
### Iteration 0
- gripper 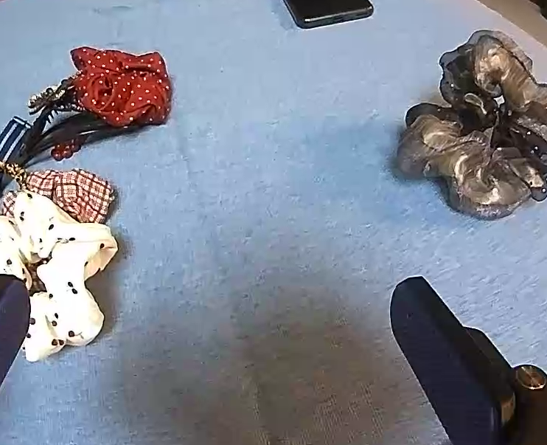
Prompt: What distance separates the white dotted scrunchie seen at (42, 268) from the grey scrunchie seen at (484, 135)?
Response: 247 mm

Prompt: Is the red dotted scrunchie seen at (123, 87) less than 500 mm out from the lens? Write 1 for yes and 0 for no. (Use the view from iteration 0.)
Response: 1


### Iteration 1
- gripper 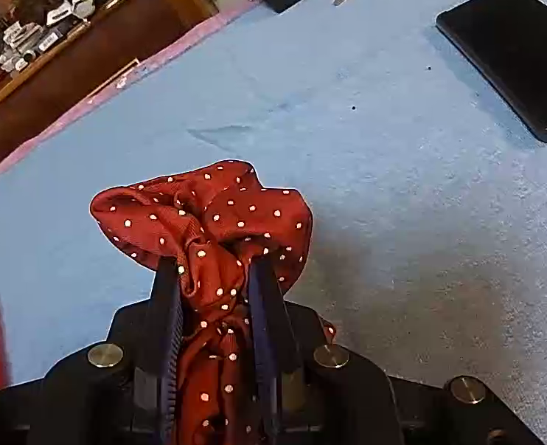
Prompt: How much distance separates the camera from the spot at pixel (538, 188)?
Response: 199 mm

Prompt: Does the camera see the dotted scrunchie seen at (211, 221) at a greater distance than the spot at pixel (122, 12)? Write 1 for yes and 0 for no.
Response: 0

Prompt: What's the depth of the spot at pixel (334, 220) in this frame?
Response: 258 mm


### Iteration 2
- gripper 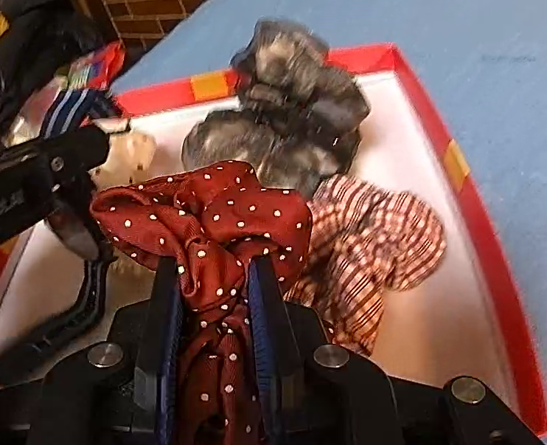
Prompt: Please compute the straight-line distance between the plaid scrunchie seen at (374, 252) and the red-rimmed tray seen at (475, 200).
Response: 55 mm

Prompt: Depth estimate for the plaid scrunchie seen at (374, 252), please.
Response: 181 mm

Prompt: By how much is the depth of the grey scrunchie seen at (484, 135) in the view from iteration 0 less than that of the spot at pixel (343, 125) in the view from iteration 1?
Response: 72 mm

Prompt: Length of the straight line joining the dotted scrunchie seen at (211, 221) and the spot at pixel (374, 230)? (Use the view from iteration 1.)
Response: 138 mm

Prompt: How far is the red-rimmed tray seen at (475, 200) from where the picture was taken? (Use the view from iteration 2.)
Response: 190 mm

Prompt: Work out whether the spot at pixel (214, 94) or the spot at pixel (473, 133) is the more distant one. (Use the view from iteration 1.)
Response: The spot at pixel (214, 94)

